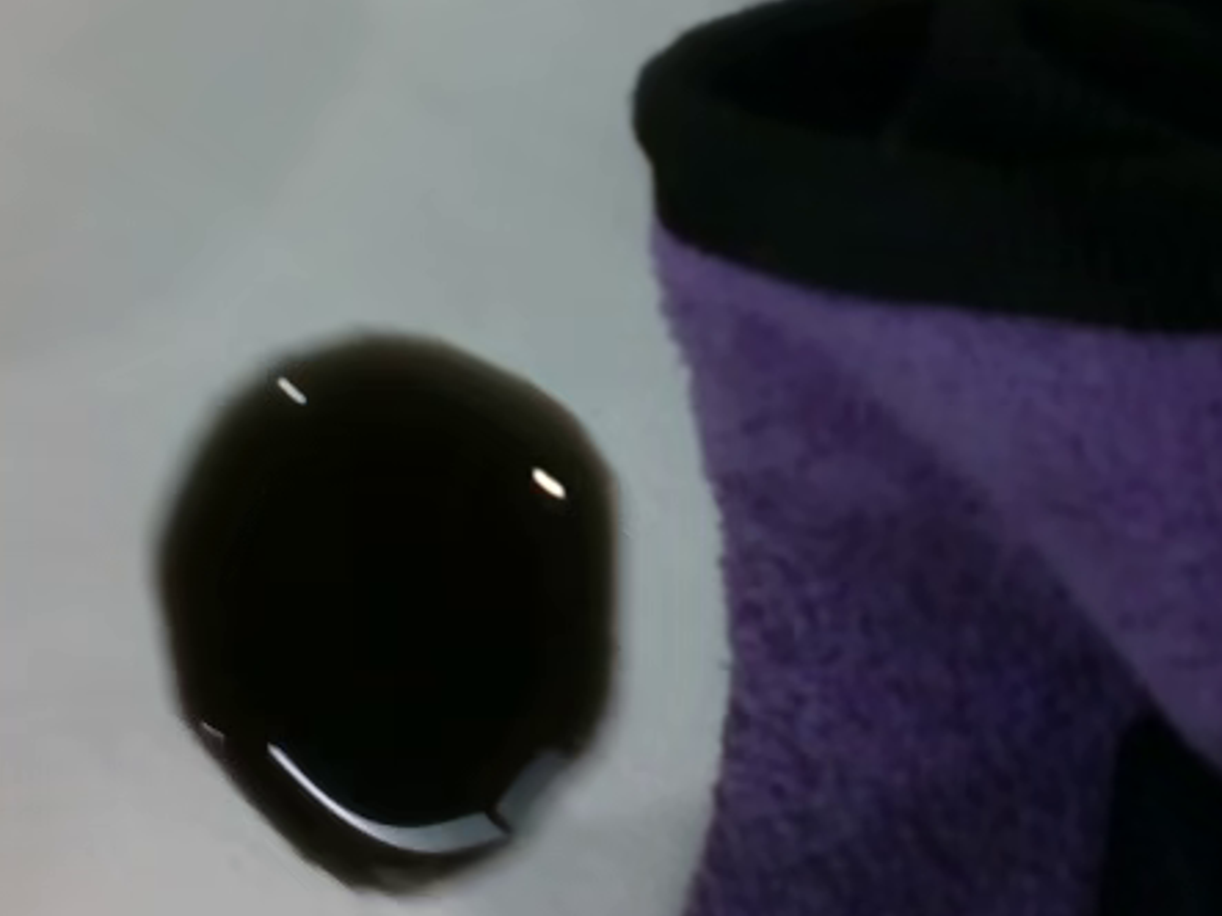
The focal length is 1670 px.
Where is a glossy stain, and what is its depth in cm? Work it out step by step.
Position in the image: (390, 594)
Opposite edges: (387, 337), (387, 889)
Size in the image = 889 - 337 = 552 px
Physical size ≈ 4.7 cm
Distance = focal length · physical size / size in the image = 1670 · 4.7 / 552 = 14.2 cm
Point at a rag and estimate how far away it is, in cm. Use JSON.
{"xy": [980, 611], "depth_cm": 10.4}
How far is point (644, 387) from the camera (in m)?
0.133
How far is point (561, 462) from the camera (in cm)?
13.4
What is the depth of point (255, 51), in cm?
13.4
